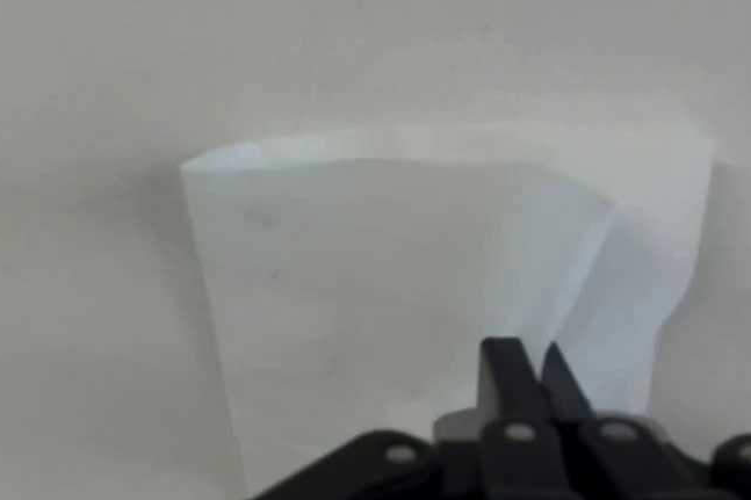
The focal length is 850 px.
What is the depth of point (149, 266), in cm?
22.4
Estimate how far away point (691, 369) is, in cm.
21.4
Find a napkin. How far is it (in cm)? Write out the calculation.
Location: (355, 284)
Edge pixels: (213, 325), (703, 223)
Span in pixels = √((703 − 213)² + (325 − 223)²) = 501 px
True span ≈ 12.5 cm
Depth = focal length × true span ÷ span in pixels = 850 × 12.5 ÷ 501 = 21.2 cm
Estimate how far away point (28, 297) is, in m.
0.234
